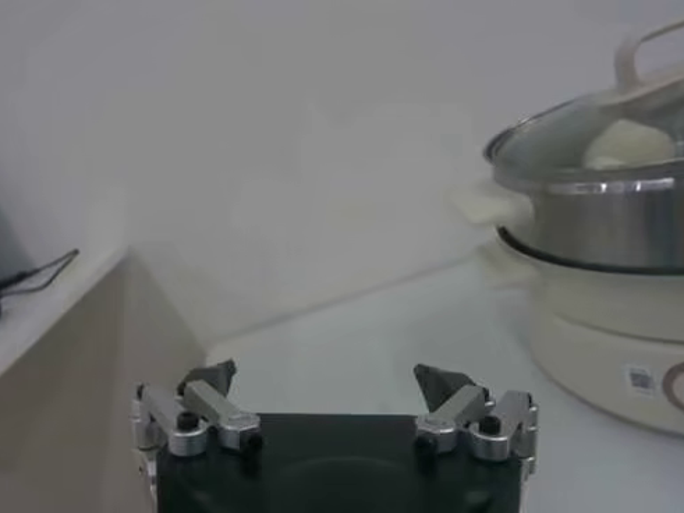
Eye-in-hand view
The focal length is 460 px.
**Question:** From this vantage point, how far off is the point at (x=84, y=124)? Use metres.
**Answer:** About 0.62 metres.

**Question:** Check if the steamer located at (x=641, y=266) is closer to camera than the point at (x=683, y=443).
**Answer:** yes

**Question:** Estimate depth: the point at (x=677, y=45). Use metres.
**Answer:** Approximately 0.65 metres.

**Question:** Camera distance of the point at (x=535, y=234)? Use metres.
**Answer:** Looks like 0.37 metres.

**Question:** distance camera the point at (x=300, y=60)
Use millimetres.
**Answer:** Estimated at 613 millimetres.

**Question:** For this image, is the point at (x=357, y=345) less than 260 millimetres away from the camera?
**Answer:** no

